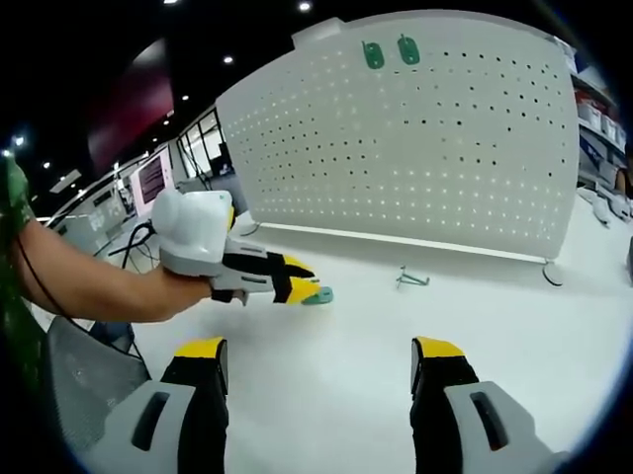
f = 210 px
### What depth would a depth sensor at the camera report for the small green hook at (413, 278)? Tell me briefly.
10.6 in.

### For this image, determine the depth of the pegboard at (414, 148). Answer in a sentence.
Its depth is about 10.0 in.

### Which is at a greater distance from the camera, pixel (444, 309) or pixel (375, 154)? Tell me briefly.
Probably pixel (375, 154).

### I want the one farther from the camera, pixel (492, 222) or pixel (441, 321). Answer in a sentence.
Pixel (492, 222) is farther.

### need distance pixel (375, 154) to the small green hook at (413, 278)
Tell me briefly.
Estimated: 7.6 in.

